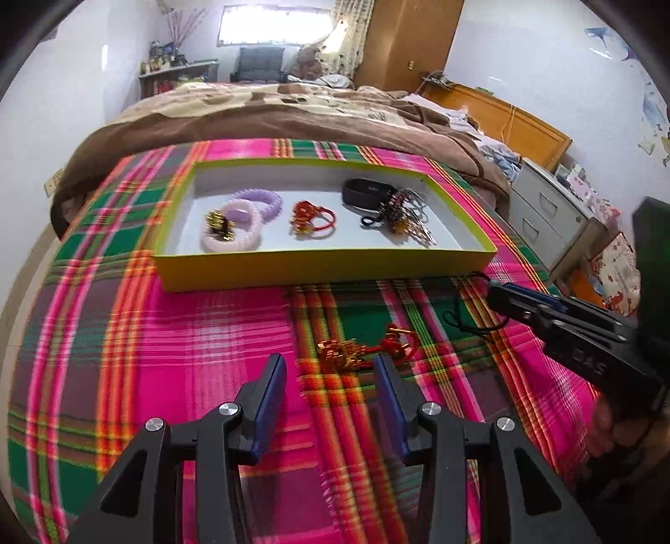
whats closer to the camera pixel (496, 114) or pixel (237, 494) pixel (237, 494)
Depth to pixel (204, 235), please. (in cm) 18.0
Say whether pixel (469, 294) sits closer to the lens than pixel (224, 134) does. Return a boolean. true
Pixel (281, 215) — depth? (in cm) 22.4
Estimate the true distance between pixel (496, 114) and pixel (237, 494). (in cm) 197.4
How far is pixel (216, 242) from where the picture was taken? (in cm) 17.7
